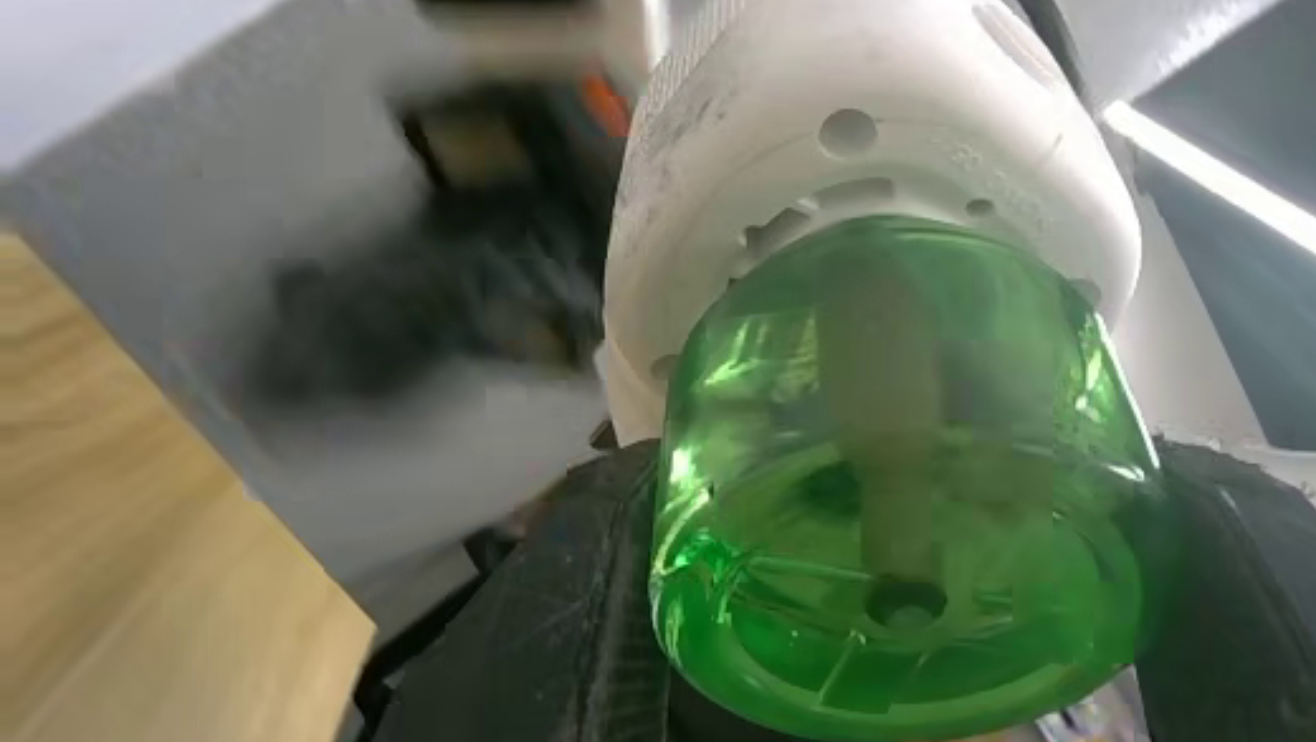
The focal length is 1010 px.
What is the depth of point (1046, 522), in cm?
7.6
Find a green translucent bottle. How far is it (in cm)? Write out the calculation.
Position in the image: (914, 543)
Edges: (664, 461), (1166, 507)
Size in pixels = sqrt((1166 - 664)^2 + (507 - 461)^2) = 504 px
Actual size ≈ 3.9 cm
Distance from the camera = focal length * actual size / size in pixels = 1010 * 3.9 / 504 = 7.8 cm
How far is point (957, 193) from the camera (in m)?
0.098
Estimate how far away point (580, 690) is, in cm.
6.3
